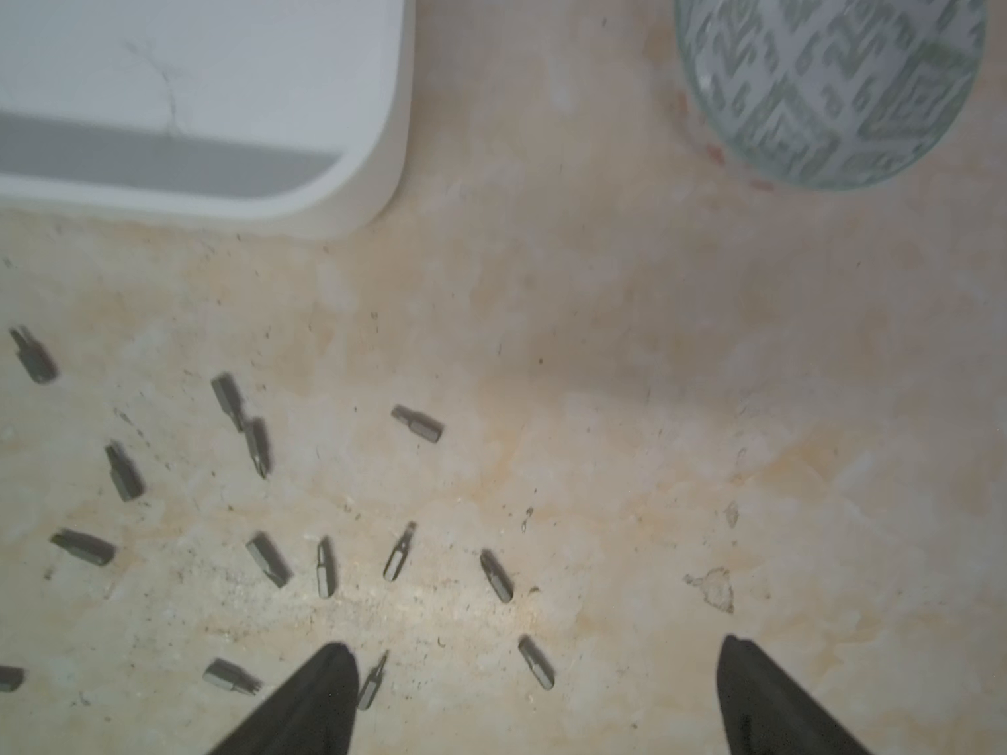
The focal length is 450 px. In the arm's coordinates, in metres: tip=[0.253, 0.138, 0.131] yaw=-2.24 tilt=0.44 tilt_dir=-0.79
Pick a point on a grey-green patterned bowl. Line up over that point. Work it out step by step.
Grey-green patterned bowl: at (832, 65)
Where the gripper would land: (528, 492)
Offset right in the image ≈ 0.136 m
Offset up in the image ≈ 0.186 m
Image right, in the arm's axes = (cos(yaw), sin(yaw)) = (cos(-2.24), sin(-2.24)) = (-0.620, -0.784)
Image up, in the arm's axes = (-sin(yaw), cos(yaw)) = (0.784, -0.620)
Move = offset right · image right + offset up · image up = 0.136 · (-0.620, -0.784) + 0.186 · (0.784, -0.620) = (0.062, -0.222) m
New position = tip + move = (0.253, 0.138) + (0.062, -0.222) = (0.315, -0.084) m
Length of the move = √(0.062² + (-0.222)²) = 0.230 m
Lined up to begin with (within 0.02 m)? 0.230 ≥ 0.02, so no
